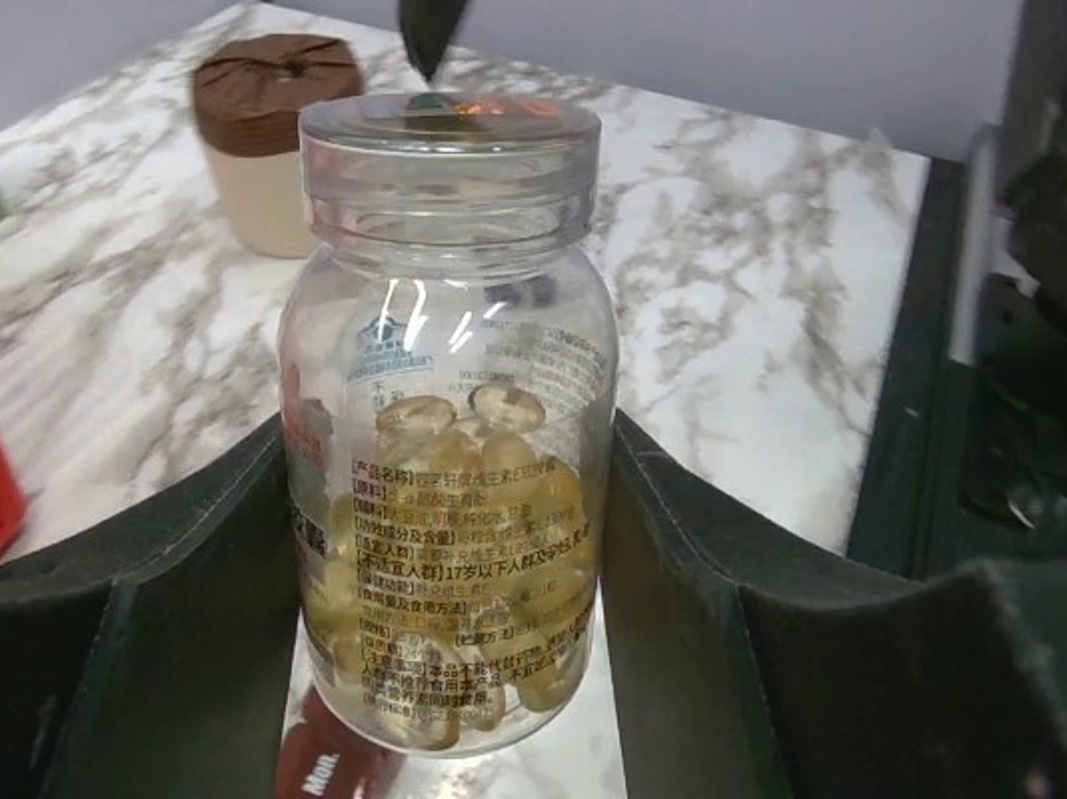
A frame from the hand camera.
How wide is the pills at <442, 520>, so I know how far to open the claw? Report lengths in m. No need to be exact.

About 0.04 m.

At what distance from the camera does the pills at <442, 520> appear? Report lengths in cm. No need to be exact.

About 10 cm.

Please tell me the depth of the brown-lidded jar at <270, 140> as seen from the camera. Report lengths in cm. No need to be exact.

About 47 cm.

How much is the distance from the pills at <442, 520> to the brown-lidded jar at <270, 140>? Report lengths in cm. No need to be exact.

About 41 cm.

